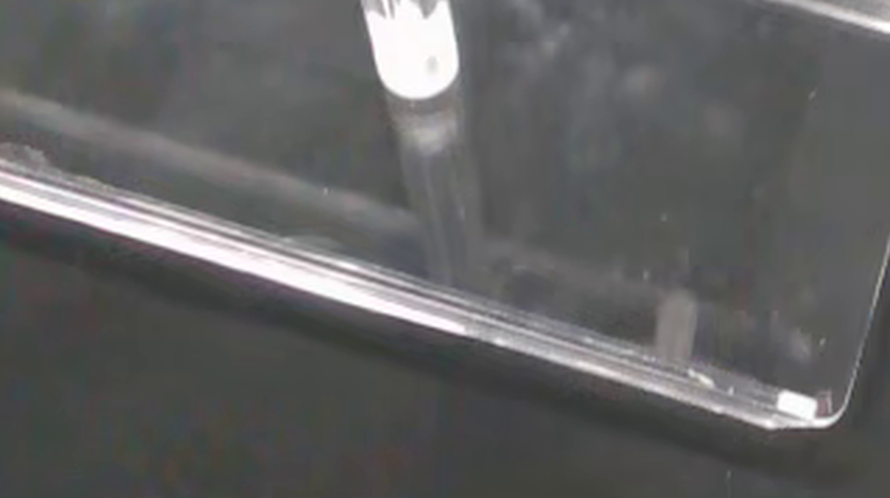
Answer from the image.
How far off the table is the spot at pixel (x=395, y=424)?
0.0 centimeters.
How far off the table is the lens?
29.8 centimeters.
